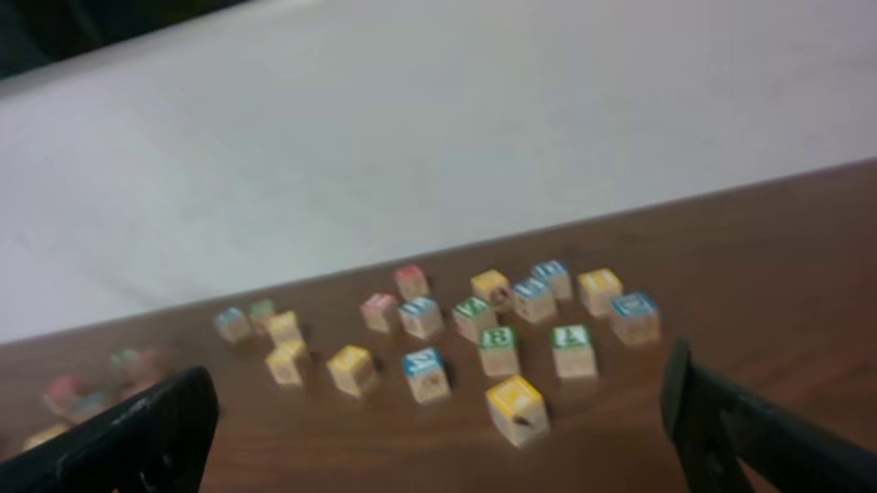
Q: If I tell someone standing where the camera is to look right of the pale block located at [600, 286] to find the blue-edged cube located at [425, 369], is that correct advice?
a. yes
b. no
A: b
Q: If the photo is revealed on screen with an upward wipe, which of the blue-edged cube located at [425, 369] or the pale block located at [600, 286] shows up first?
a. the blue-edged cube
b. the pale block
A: a
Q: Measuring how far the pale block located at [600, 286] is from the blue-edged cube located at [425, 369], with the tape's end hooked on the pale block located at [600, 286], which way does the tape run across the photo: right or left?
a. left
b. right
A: a
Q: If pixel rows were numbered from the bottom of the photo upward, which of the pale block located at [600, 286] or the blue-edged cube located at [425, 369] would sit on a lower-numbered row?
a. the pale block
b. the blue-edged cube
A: b
